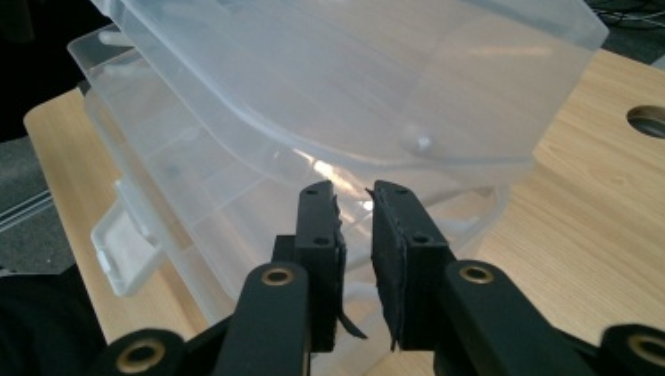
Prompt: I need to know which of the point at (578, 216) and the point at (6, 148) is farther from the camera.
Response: the point at (6, 148)

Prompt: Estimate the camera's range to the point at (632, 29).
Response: 155.9 cm

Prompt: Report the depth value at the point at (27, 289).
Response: 35.9 cm

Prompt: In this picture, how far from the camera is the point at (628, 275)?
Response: 29.4 cm

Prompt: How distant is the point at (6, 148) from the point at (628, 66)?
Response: 196.6 cm

